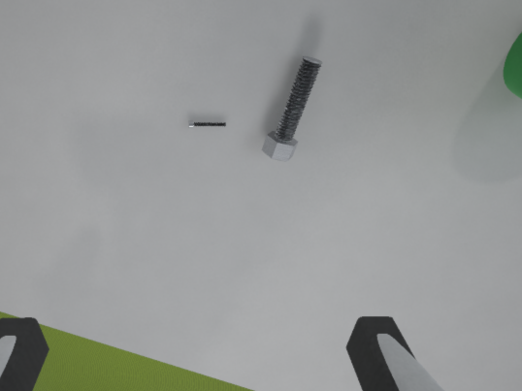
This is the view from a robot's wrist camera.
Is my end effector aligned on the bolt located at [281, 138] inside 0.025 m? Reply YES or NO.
NO
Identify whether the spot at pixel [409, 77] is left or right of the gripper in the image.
right
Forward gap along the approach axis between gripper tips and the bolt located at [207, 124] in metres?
0.153
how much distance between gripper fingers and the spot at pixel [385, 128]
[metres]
0.198
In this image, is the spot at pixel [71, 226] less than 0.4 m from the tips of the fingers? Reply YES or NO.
YES
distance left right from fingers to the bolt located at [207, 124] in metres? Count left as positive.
-0.004
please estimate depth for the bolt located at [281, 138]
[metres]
0.214
